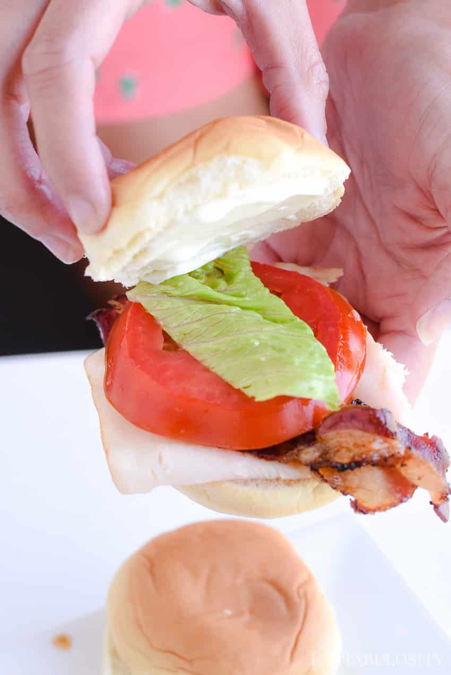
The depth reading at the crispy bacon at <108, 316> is 342 mm.
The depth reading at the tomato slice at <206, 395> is 287 mm.
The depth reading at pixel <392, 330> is 379 mm.
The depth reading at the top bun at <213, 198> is 277 mm.
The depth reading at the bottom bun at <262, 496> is 298 mm.
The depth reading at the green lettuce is 294 mm.
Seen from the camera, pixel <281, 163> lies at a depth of 279 mm.
